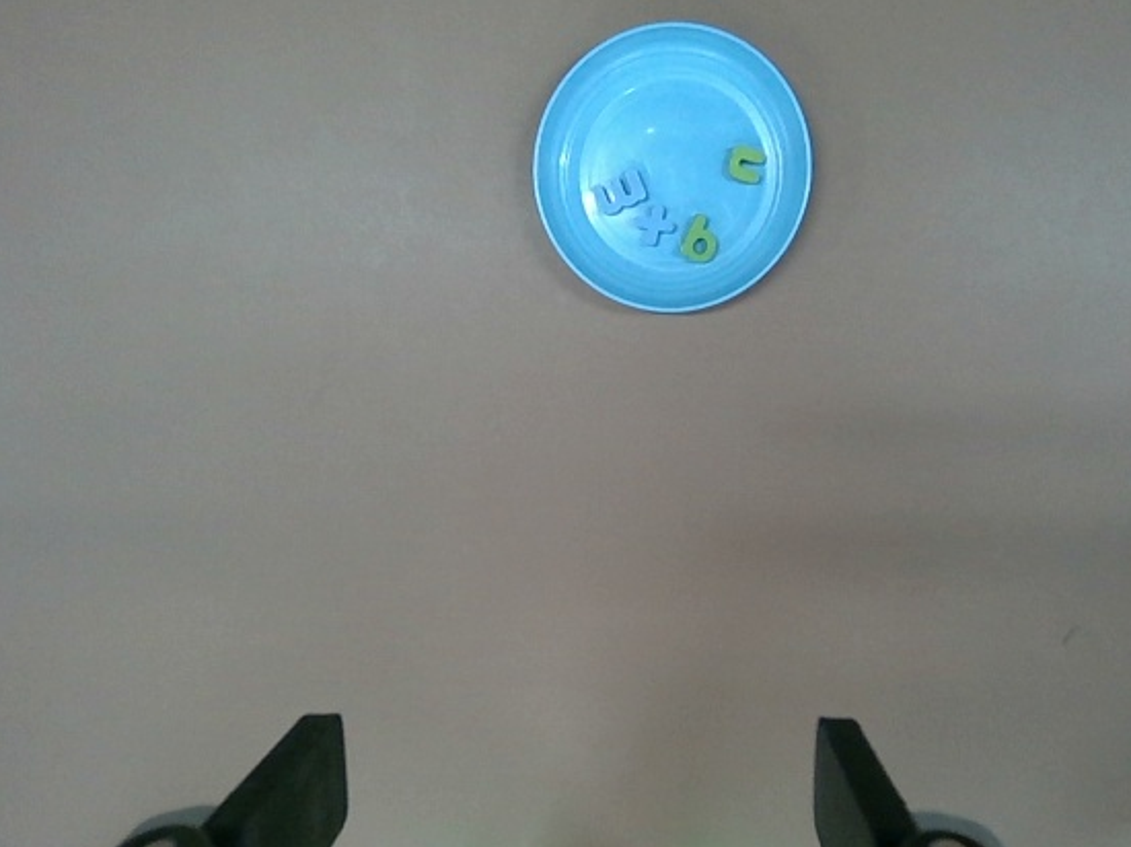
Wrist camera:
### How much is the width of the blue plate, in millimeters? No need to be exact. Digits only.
202

